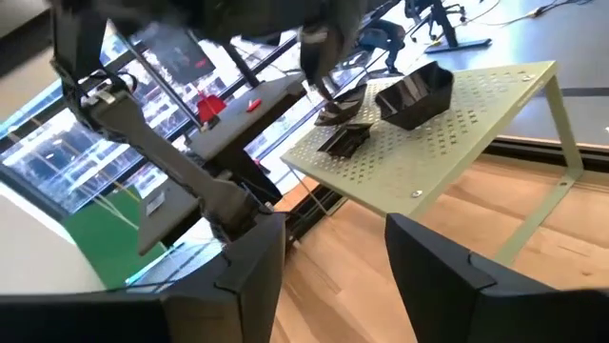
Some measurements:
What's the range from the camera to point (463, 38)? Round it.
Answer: Its depth is about 308cm.
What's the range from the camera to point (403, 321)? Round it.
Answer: Its depth is about 35cm.
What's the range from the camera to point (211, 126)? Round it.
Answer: Its depth is about 131cm.
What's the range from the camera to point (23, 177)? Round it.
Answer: Its depth is about 271cm.
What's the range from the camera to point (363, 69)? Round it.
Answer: Its depth is about 287cm.
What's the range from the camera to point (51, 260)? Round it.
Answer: Its depth is about 259cm.
